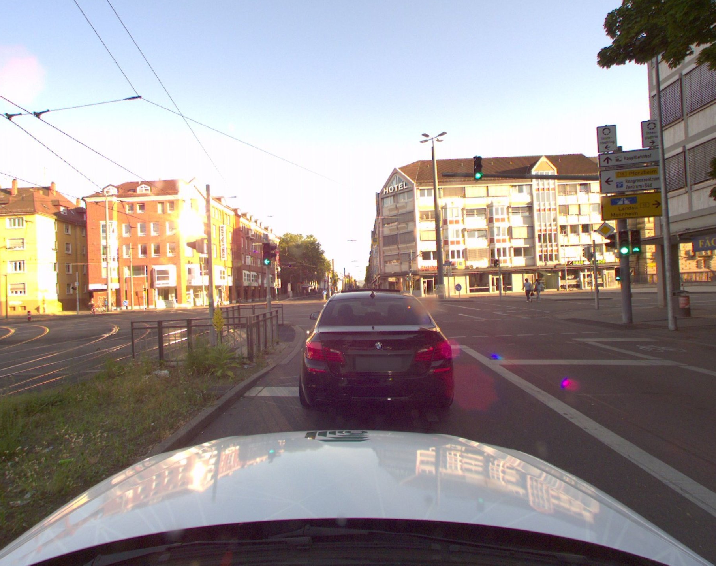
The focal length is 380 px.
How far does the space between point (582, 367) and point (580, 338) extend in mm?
4304

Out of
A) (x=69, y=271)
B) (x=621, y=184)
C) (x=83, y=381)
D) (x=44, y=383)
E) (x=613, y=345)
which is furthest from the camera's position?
(x=69, y=271)

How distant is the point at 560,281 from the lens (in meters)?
58.4

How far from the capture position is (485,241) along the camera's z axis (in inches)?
2275

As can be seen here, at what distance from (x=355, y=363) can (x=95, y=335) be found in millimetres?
15782

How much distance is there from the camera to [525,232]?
58.0m

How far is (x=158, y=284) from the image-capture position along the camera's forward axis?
55.0 m

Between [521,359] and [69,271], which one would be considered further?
[69,271]

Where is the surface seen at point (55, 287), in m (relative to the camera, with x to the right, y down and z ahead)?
(-47.80, 0.71, 56.92)

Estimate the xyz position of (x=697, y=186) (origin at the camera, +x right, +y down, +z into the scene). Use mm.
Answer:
(13855, -3912, 16844)

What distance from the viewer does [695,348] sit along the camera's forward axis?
9073 millimetres

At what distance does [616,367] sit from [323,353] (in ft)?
19.3

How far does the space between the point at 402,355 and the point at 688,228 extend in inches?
655

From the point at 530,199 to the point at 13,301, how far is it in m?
77.2

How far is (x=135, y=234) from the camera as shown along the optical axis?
182 feet

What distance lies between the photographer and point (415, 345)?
3.96 meters

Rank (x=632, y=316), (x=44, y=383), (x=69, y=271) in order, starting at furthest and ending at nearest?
(x=69, y=271) → (x=632, y=316) → (x=44, y=383)

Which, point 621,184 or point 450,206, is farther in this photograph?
point 450,206

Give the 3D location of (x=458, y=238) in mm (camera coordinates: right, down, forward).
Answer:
(14447, -6448, 57159)

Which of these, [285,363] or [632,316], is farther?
[632,316]

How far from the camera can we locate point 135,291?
55354 mm

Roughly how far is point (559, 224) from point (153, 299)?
61.0 meters

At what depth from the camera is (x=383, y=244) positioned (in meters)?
61.2
